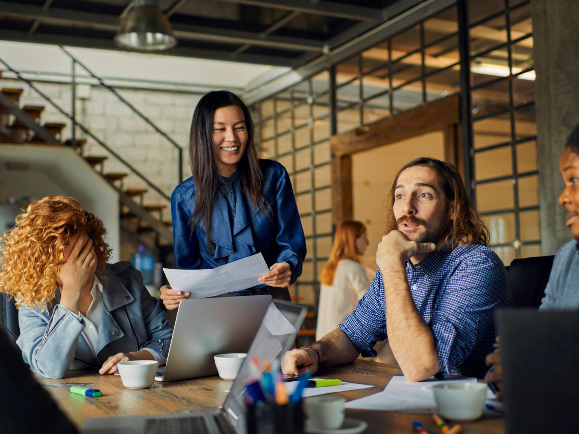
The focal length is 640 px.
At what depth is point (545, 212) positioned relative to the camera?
4.12 meters

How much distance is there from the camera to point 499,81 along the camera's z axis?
461cm

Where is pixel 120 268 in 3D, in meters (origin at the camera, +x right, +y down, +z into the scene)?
(-0.53, 0.16, 2.01)

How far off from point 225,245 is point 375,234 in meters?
5.81

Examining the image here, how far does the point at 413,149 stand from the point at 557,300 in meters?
7.37

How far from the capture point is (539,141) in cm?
419

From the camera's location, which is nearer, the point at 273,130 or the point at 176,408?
the point at 176,408

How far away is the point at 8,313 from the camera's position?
1949 millimetres

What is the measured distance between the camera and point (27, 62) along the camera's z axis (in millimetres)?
7318

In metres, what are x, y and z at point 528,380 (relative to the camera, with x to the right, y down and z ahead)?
(0.29, 0.20, 0.77)

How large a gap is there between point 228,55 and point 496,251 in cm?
345

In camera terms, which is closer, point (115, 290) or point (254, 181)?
point (115, 290)

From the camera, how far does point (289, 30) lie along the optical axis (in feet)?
20.4

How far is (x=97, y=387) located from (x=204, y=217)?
90cm

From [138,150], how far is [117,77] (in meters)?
0.91

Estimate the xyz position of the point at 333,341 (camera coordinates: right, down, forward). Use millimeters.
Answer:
(117, 335, 1707)

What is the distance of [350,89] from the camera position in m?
6.40

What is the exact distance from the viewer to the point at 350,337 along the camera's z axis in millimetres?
1801

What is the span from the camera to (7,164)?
615cm

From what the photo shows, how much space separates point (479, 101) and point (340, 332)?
3.48m

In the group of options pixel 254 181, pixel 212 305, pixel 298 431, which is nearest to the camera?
pixel 298 431

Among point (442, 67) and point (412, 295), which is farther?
point (442, 67)

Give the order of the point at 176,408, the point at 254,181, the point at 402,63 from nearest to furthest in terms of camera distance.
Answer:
1. the point at 176,408
2. the point at 254,181
3. the point at 402,63
